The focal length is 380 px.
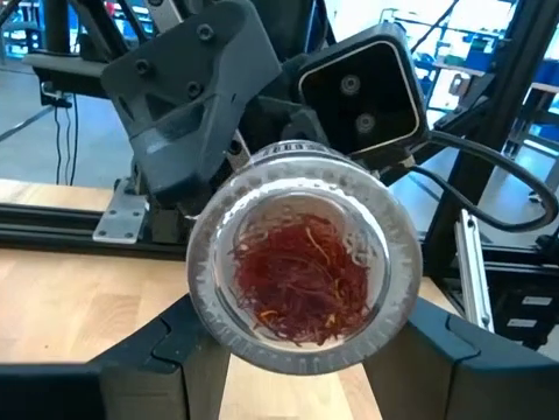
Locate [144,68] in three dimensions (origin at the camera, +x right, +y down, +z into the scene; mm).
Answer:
(-47, -49, 128)

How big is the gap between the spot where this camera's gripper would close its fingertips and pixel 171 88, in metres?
0.078

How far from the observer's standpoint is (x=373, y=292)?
0.072 metres

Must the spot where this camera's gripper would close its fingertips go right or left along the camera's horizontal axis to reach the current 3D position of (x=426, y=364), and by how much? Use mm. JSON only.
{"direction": "right", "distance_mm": 24}

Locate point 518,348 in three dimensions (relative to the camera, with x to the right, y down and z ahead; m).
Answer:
(0.039, 0.023, 0.064)

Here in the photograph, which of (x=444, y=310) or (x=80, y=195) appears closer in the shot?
(x=444, y=310)

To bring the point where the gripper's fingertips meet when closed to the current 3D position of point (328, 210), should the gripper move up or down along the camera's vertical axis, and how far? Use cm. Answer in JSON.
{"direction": "up", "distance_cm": 2.0}

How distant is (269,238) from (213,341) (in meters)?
0.024

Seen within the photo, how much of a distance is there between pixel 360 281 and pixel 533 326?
2.127ft

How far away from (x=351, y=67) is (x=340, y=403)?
0.271m

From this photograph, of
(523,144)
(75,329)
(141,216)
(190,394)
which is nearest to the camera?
(190,394)

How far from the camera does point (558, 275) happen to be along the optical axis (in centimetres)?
56.1

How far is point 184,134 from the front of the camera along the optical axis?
9.1 cm

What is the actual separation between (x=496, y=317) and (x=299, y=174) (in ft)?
2.012

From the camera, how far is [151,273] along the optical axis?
417mm

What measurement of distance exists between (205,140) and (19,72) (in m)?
5.659

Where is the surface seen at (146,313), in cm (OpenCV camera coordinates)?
(-13.2, 10.2, 36.3)

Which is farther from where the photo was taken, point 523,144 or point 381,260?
point 523,144

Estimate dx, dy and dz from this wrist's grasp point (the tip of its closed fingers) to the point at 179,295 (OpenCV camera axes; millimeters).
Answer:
(-108, 71, 285)

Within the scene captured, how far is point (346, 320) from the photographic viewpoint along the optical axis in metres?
0.073

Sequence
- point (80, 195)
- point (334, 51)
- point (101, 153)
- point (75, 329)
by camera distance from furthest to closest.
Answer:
point (101, 153), point (80, 195), point (75, 329), point (334, 51)

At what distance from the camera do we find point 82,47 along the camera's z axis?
0.747m

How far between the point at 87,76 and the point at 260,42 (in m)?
0.732

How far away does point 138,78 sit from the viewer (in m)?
0.129

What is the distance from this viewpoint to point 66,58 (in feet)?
2.444

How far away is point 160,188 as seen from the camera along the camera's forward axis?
0.082 m

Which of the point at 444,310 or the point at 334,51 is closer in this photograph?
the point at 444,310
